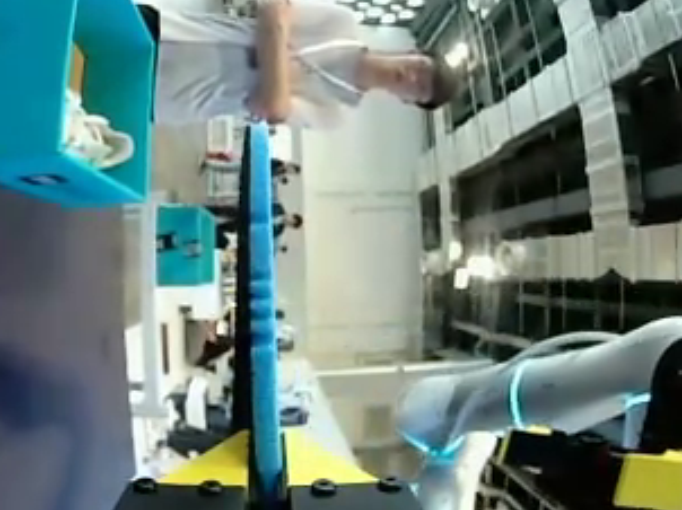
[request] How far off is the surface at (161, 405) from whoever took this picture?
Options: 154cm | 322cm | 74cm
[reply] 154cm
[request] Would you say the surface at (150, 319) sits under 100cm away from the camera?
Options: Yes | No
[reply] No
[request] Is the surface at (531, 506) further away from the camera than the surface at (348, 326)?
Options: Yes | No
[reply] No
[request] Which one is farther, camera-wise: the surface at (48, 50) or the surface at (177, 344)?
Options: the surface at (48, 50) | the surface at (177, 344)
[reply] the surface at (177, 344)
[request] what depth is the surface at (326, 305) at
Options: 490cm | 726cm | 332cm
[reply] 726cm
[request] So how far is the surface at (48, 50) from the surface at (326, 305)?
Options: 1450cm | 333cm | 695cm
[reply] 695cm
